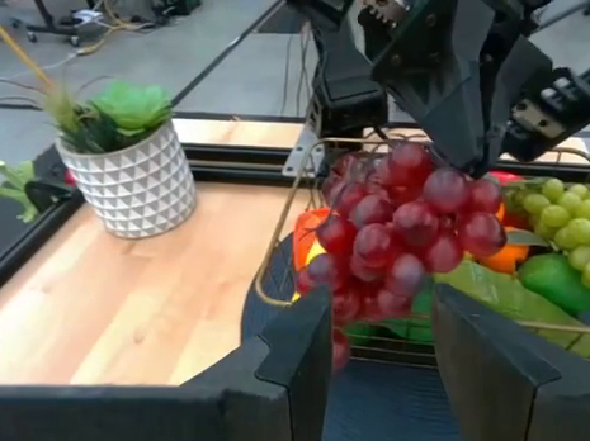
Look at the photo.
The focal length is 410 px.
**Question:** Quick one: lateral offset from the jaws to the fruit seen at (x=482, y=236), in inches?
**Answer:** 1.9 in right.

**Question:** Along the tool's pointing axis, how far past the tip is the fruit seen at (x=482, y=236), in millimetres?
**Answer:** 60 mm forward.

